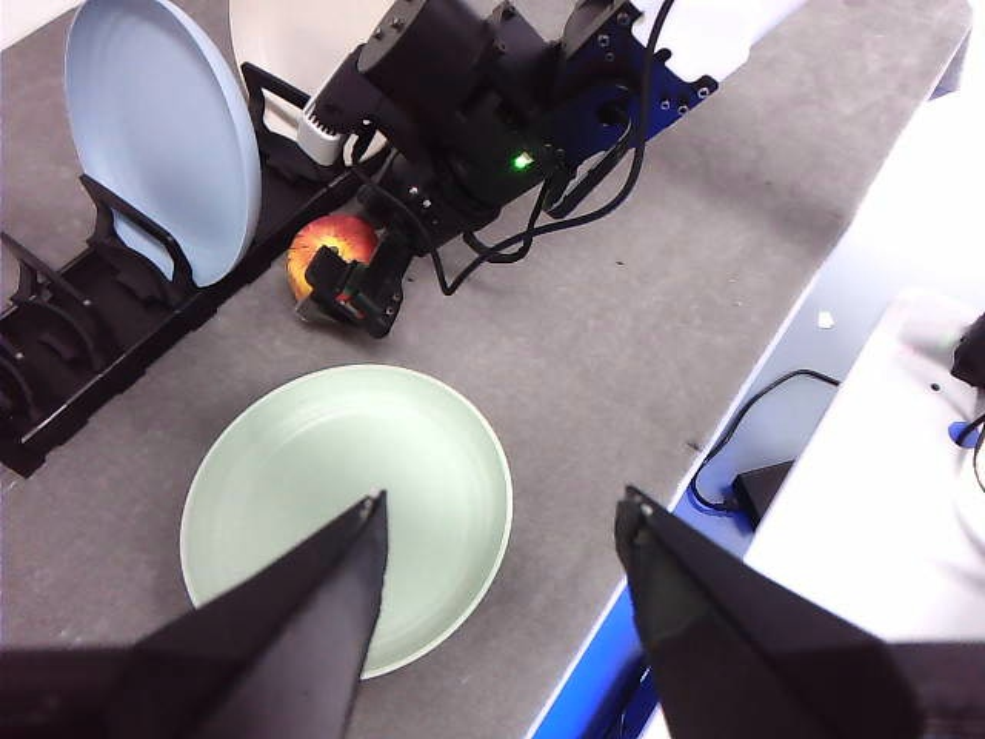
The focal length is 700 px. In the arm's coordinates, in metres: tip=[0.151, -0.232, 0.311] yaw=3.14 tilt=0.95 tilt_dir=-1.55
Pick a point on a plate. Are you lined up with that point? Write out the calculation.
Plate: at (343, 434)
Spot straight below the gripper: (524, 730)
Error right in the picture ≈ -0.117 m
Error up in the picture ≈ 0.180 m
Picture right, in the arm's axes = (cos(yaw), sin(yaw)) = (cos(3.14), sin(3.14)) = (-1.000, 0.002)
Picture up, in the arm's axes = (-sin(yaw), cos(yaw)) = (-0.002, -1.000)
Move = error right × picture right + error up × picture up = -0.117 × (-1.000, 0.002) + 0.180 × (-0.002, -1.000) = (0.117, -0.180) m
Goal = tip + move = (0.151, -0.232) + (0.117, -0.180) = (0.268, -0.412) m
Distance to move = √(0.117² + (-0.180)²) = 0.215 m
Lined up (within 0.02 m)? 0.215 ≥ 0.02, so no
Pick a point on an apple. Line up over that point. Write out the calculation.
Apple: at (347, 234)
Spot straight below the gripper: (524, 730)
Error right in the picture ≈ -0.114 m
Error up in the picture ≈ 0.302 m
Picture right, in the arm's axes = (cos(yaw), sin(yaw)) = (cos(3.14), sin(3.14)) = (-1.000, 0.002)
Picture up, in the arm's axes = (-sin(yaw), cos(yaw)) = (-0.002, -1.000)
Move = error right × picture right + error up × picture up = -0.114 × (-1.000, 0.002) + 0.302 × (-0.002, -1.000) = (0.113, -0.302) m
Goal = tip + move = (0.151, -0.232) + (0.113, -0.302) = (0.264, -0.534) m
Distance to move = √(0.113² + (-0.302)²) = 0.322 m
Already lined up (within 0.02 m)? 0.322 ≥ 0.02, so no
